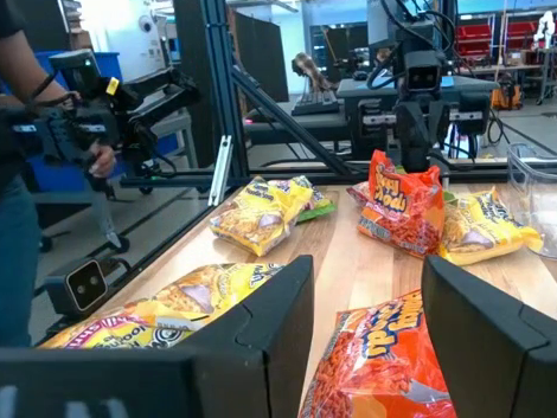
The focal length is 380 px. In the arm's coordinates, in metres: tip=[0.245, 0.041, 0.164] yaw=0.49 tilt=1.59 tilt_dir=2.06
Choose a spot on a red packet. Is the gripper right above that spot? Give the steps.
Red packet: at (375, 354)
Where the gripper would land: below the image
Gap right in the image ≈ 0.008 m
Gap up in the image ≈ 0.106 m
Image right, in the arm's axes = (cos(yaw), sin(yaw)) = (cos(0.49), sin(0.49)) = (0.882, 0.471)
Image up, in the arm's axes = (-sin(yaw), cos(yaw)) = (-0.471, 0.882)
Move = gap right · image right + gap up · image up = 0.008 · (0.882, 0.471) + 0.106 · (-0.471, 0.882) = (-0.043, 0.097) m
Target = tip + move = (0.245, 0.041) + (-0.043, 0.097) = (0.202, 0.138) m
Distance to move = √((-0.043)² + 0.097²) = 0.106 m
Lined up (within 0.02 m)? 0.106 ≥ 0.02, so no
